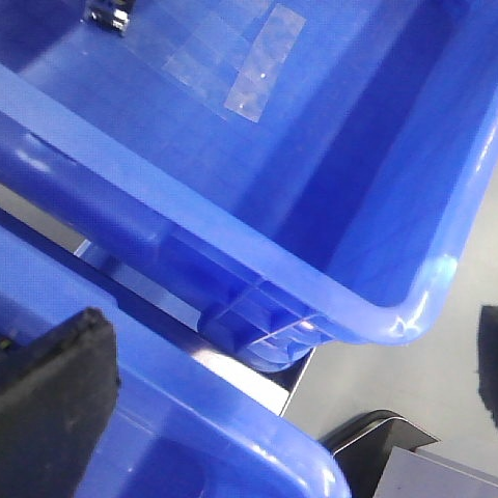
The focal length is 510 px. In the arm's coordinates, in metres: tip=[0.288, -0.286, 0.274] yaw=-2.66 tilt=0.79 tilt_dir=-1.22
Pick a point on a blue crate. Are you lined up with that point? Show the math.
Blue crate: at (283, 160)
Spot straight below the gripper: (259, 402)
Gap right in the image: about 0.026 m
Gap up in the image: about 0.197 m
Image right, in the arm's axes = (cos(yaw), sin(yaw)) = (cos(-2.66), sin(-2.66)) = (-0.886, -0.463)
Image up, in the arm's axes = (-sin(yaw), cos(yaw)) = (0.463, -0.886)
Move = gap right * image right + gap up * image up = 0.026 * (-0.886, -0.463) + 0.197 * (0.463, -0.886) = (0.068, -0.187) m
Target = tip + move = (0.288, -0.286) + (0.068, -0.187) = (0.356, -0.473) m
Distance to move = sqrt(0.068^2 + (-0.187)^2) = 0.199 m
Lined up (within 0.02 m)? 0.199 >= 0.02, so no
